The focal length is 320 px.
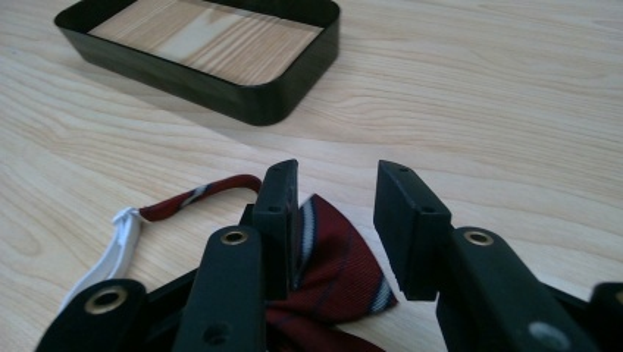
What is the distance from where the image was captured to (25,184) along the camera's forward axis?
18.2cm

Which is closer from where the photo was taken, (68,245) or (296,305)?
(296,305)

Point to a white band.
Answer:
[110, 254]

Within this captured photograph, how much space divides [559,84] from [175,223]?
9.16 inches

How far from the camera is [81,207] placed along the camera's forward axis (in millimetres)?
169

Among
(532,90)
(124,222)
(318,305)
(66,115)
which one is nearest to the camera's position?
(318,305)

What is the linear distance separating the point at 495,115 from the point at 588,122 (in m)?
0.047

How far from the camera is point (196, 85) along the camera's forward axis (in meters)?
0.190

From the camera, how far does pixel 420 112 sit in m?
0.187

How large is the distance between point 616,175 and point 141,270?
9.05 inches

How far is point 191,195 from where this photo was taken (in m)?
0.158

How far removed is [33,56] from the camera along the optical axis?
26.3 centimetres

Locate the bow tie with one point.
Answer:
(334,270)

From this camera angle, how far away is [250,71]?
0.208 metres

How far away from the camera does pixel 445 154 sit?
0.168 m

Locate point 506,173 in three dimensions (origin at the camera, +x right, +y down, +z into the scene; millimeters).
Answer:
(98, -1, 159)

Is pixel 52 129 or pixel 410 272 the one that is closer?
pixel 410 272

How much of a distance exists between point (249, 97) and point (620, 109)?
0.671ft

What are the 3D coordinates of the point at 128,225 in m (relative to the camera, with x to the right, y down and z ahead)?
(-0.085, 0.023, 0.148)
